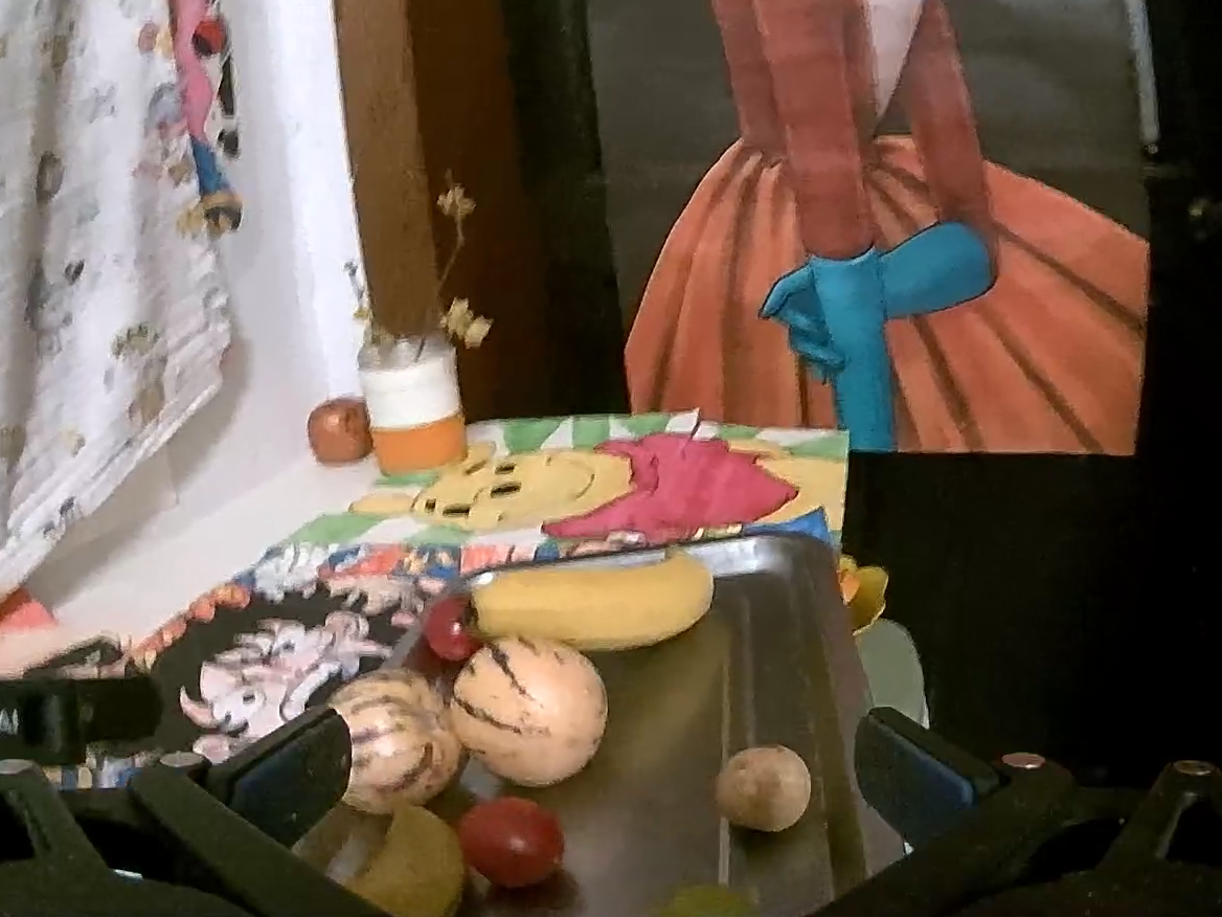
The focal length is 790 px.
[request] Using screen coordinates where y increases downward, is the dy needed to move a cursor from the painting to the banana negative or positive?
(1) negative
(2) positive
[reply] (2)
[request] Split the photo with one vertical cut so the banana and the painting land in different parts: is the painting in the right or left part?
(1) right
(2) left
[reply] (1)
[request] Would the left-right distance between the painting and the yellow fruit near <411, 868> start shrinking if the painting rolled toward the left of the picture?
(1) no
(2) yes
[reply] (2)
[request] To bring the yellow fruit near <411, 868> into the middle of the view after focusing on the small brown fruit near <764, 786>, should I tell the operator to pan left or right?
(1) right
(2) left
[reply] (2)
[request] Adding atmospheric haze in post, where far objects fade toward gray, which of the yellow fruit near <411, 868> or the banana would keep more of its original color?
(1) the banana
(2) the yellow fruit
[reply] (2)
